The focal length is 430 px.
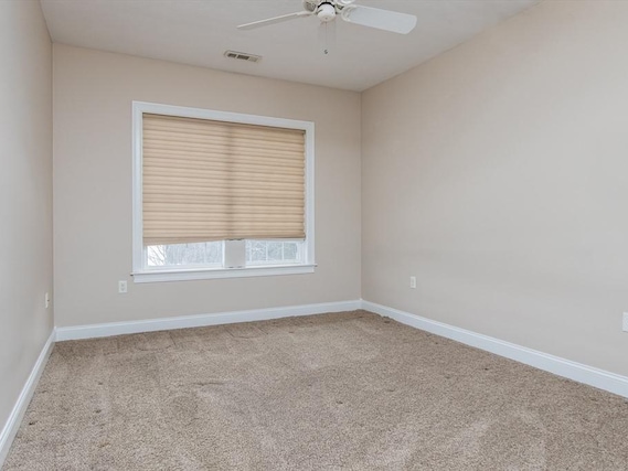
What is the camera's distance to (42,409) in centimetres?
234

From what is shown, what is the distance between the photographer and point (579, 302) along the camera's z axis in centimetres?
275

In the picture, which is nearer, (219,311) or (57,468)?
(57,468)

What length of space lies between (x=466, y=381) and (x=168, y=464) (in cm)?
186

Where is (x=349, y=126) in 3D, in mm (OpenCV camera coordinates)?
(408, -1256, 4905)

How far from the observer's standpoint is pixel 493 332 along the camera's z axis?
3353mm

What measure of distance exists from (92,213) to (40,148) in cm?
87

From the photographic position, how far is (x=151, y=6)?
9.85ft

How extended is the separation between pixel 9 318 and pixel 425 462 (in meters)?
2.03

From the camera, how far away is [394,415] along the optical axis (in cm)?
226

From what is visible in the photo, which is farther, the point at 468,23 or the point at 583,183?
the point at 468,23

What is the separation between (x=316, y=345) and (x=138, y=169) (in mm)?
2257

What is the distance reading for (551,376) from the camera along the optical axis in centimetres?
283

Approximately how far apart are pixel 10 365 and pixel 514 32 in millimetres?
3759

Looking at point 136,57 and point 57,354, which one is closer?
point 57,354

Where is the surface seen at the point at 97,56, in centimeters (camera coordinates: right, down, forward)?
(-189, -157, 377)

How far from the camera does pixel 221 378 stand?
281 centimetres

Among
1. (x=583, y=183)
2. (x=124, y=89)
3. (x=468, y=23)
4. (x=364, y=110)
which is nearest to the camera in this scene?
(x=583, y=183)

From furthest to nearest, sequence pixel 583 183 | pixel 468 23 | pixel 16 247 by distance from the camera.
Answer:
pixel 468 23 > pixel 583 183 > pixel 16 247

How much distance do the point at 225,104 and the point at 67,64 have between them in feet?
4.47

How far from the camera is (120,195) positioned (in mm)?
3872

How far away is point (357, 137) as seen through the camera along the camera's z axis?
4.95 metres

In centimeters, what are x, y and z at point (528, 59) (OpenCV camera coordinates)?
(153, -126, 303)
